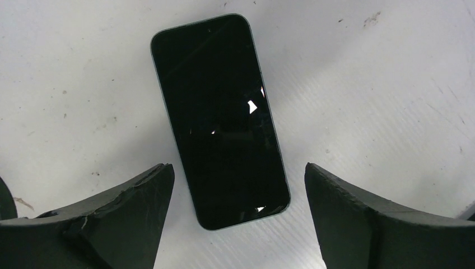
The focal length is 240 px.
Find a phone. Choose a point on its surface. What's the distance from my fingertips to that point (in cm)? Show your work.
Where the fingertips would meet: at (238, 166), depth ≈ 14.9 cm
Phone: at (203, 50), depth ≈ 16.9 cm
Forward = object depth - fingertip depth = 16.9 - 14.9 = 2.0 cm
Right of the fingertips ≈ -2.4 cm
Down from the fingertips ≈ -7.8 cm
Straight-line distance = √(forward² + right² + down²) = √(2.0² + (-2.4)² + (-7.8)²) = 8.4 cm
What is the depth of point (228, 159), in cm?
17.7
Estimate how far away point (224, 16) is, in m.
0.17
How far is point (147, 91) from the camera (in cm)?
17.6
